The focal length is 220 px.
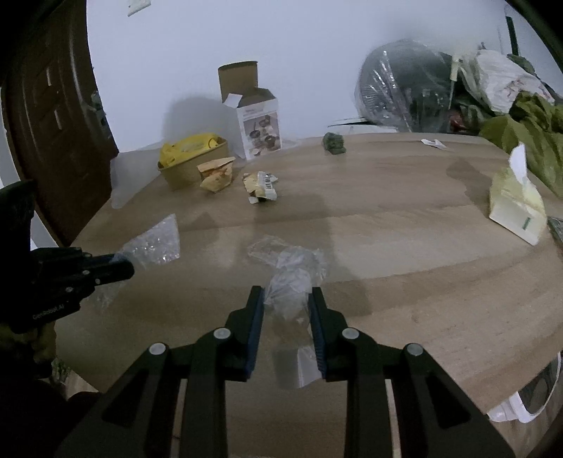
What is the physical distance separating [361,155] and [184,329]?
425mm

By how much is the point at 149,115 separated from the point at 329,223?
753mm

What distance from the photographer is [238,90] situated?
1.349 feet

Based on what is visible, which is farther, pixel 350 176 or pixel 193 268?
pixel 350 176

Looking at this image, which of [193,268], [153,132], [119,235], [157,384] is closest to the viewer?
[157,384]

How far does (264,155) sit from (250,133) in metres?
0.067

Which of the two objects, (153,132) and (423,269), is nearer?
(423,269)

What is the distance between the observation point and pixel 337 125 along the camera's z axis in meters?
0.760

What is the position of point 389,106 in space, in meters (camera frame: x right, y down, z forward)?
(0.382, -0.467, 0.613)

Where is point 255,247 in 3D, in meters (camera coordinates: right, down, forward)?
(-0.034, 0.015, 0.248)

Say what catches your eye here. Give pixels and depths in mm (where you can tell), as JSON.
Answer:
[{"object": "crumpled clear plastic bag", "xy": [292, 278]}, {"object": "yellow bag", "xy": [188, 146], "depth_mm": 429}, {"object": "tissue pack", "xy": [517, 204]}, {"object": "open white carton", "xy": [258, 129], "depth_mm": 427}, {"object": "torn snack wrapper", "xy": [262, 187], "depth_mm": 322}, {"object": "brown paper tub", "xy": [190, 169], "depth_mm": 415}]

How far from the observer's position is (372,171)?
0.348 metres

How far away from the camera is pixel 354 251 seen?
221 mm

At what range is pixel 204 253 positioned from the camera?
10.33 inches

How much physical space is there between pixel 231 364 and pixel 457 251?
246 mm

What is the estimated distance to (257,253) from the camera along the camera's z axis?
240 mm

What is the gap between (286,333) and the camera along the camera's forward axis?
0.546 feet

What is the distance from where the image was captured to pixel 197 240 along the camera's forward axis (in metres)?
0.284
